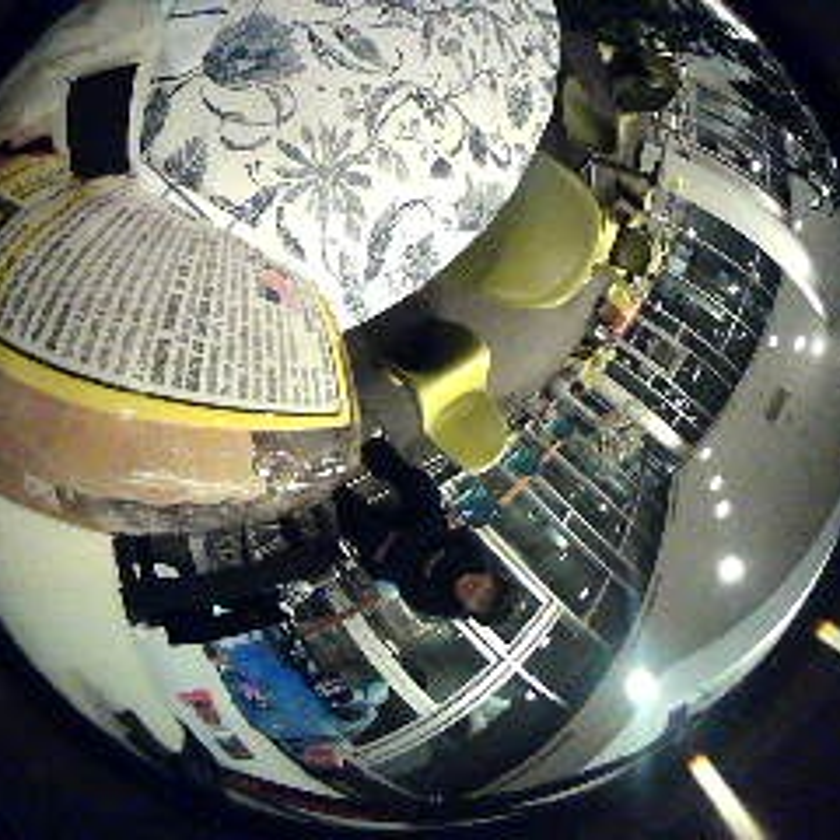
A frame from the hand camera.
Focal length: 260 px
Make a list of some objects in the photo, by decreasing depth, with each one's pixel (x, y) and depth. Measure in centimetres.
yellow-green chair: [442, 365], 142.8 cm
yellow-green chair: [554, 232], 60.8 cm

